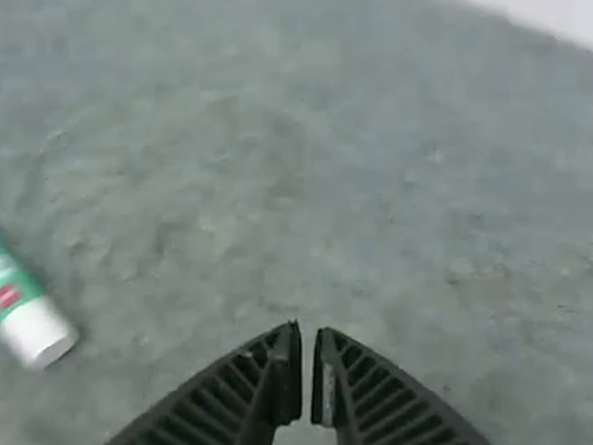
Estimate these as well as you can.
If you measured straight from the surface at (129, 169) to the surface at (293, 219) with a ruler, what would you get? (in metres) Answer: ~0.097 metres
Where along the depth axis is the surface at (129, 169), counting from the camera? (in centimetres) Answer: ~36.3 centimetres
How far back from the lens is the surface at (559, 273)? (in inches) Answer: ~15.4 inches
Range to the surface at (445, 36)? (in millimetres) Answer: ~504 millimetres
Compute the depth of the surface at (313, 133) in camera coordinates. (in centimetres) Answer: ~40.9 centimetres
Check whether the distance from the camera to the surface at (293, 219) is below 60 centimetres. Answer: yep
